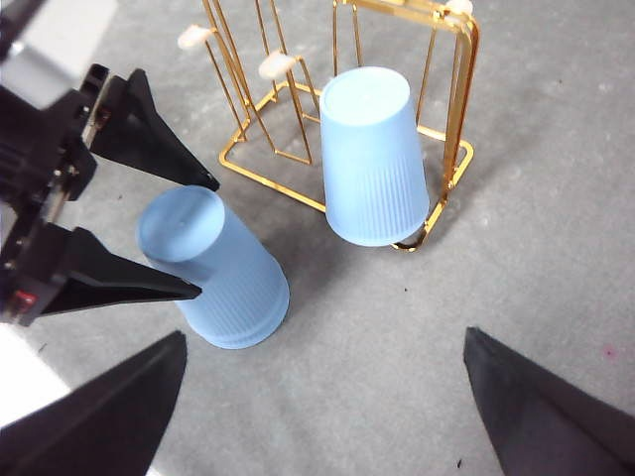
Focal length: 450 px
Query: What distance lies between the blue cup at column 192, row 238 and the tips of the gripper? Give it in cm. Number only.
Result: 16.6
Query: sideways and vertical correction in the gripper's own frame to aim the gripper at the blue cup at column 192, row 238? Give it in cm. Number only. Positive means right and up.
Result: -7.9, -2.5
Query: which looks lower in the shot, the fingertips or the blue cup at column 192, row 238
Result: the fingertips
